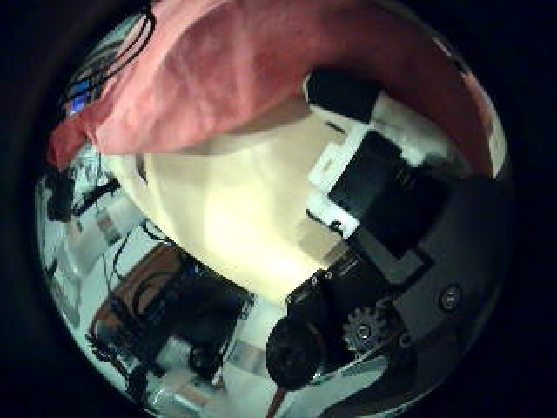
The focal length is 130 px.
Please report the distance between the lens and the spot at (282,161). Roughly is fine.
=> The depth is 7cm.
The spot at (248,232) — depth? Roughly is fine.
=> The camera is 11cm from the spot at (248,232).
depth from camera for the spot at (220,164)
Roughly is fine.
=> Somewhere near 9cm.
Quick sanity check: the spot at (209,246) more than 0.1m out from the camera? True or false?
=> true
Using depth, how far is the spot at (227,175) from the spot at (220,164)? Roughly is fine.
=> The distance is about 1cm.
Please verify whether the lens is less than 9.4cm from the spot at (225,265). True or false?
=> false
